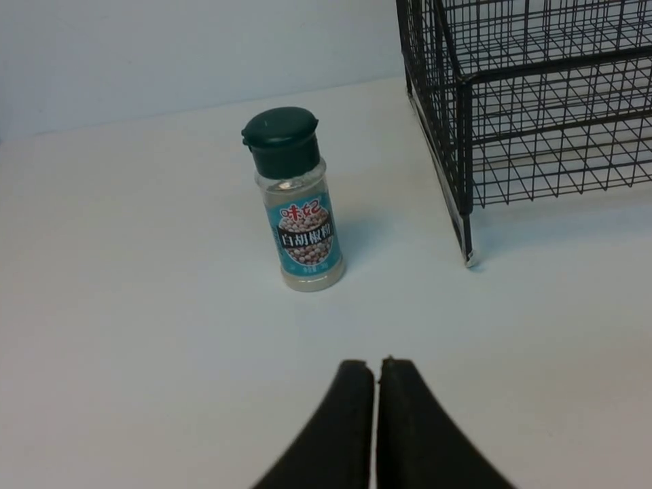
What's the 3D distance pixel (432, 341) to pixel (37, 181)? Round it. 37 cm
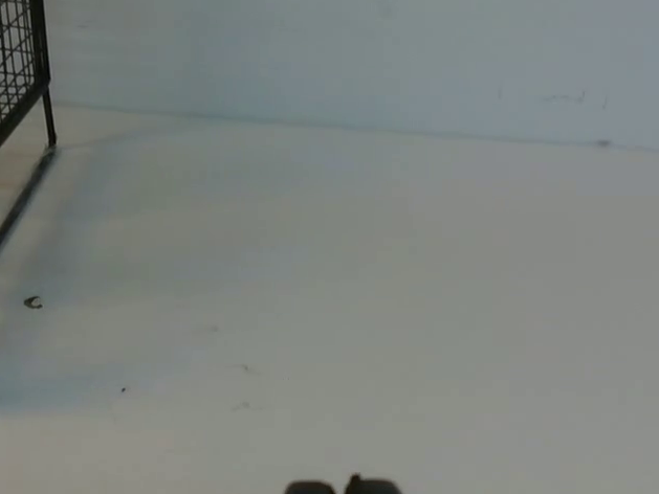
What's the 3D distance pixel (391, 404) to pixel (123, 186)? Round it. 23 cm
